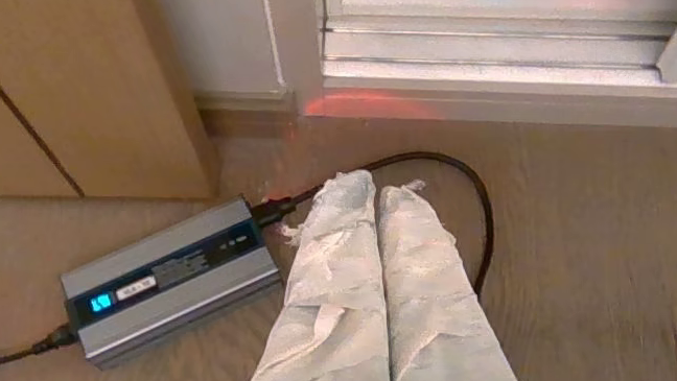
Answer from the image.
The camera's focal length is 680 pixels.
**Estimate the distance from the camera to the point at (77, 233).**
82.3 cm

**Depth estimate for the point at (468, 47), please.**
84.6 cm

**Depth estimate for the point at (631, 121), please.**
86.9 cm

**What's the camera's distance to the point at (89, 24)?**
53.6 cm

**camera to the point at (516, 194) distance pls**
83.2 cm

**Distance of the point at (77, 233) relative to the point at (89, 24)?**
36.4 cm

**please estimate depth for the point at (370, 84)**
84.1 cm

**Please report the distance between the lens and the point at (664, 335).**
74.9 cm

